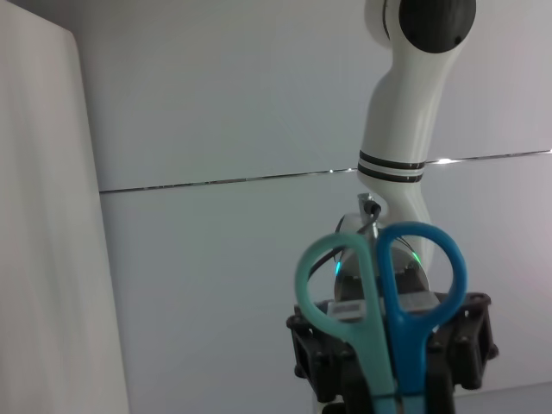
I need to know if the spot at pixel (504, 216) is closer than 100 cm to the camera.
yes
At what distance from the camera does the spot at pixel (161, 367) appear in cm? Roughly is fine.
about 81 cm
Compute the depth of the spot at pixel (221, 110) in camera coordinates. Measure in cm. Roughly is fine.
about 75 cm
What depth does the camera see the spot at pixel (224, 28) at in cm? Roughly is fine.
about 72 cm
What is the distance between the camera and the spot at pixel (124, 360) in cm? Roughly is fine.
about 81 cm
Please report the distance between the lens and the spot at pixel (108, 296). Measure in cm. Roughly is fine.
about 74 cm
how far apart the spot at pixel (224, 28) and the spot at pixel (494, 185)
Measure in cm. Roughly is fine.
about 47 cm
